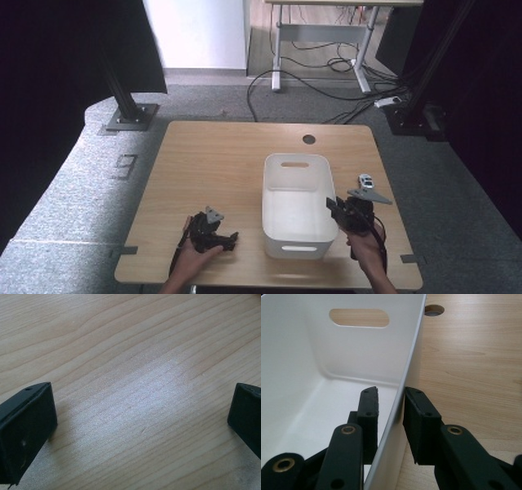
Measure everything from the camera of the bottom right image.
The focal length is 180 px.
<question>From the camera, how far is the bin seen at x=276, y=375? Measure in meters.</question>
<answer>0.215 m</answer>
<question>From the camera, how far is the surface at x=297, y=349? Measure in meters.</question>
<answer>0.239 m</answer>
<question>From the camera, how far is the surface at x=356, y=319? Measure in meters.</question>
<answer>0.414 m</answer>
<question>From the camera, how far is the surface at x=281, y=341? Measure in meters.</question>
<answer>0.213 m</answer>
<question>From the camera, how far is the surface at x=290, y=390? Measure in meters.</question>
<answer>0.238 m</answer>
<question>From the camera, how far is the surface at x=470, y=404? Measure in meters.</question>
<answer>0.249 m</answer>
